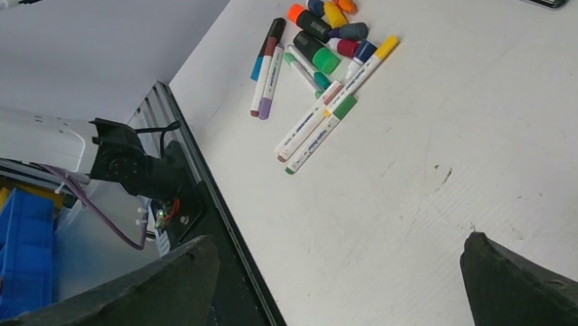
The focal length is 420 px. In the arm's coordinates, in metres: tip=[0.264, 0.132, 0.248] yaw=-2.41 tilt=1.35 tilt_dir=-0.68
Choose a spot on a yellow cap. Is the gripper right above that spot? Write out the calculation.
Yellow cap: at (392, 41)
Where the gripper would land: (518, 316)
Gap right in the image: about -0.086 m
Gap up in the image: about 0.313 m
Image right, in the arm's axes = (cos(yaw), sin(yaw)) = (cos(-2.41), sin(-2.41)) = (-0.744, -0.668)
Image up, in the arm's axes = (-sin(yaw), cos(yaw)) = (0.668, -0.744)
Move = gap right * image right + gap up * image up = -0.086 * (-0.744, -0.668) + 0.313 * (0.668, -0.744) = (0.273, -0.175) m
Goal = tip + move = (0.264, 0.132) + (0.273, -0.175) = (0.537, -0.043) m
Distance to move = sqrt(0.273^2 + (-0.175)^2) = 0.324 m
Lined up (within 0.02 m)? 0.324 >= 0.02, so no
